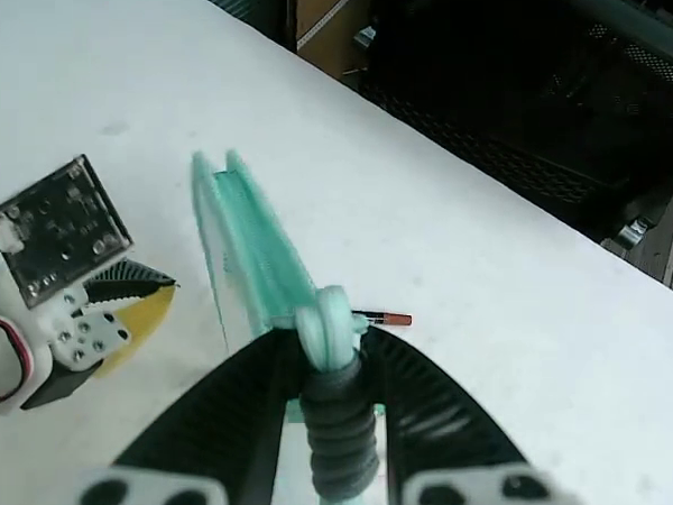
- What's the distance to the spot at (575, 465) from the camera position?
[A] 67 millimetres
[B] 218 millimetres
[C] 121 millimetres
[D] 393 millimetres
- [D] 393 millimetres
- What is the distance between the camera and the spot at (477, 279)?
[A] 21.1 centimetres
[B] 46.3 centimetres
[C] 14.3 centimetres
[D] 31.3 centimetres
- [B] 46.3 centimetres
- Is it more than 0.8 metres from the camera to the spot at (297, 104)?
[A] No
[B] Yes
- [A] No
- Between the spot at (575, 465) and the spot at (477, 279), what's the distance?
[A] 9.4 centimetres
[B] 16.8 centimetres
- [B] 16.8 centimetres
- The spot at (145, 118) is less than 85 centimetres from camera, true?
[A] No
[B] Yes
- [B] Yes
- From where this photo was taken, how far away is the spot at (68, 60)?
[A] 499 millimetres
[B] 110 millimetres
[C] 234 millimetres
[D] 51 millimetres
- [A] 499 millimetres
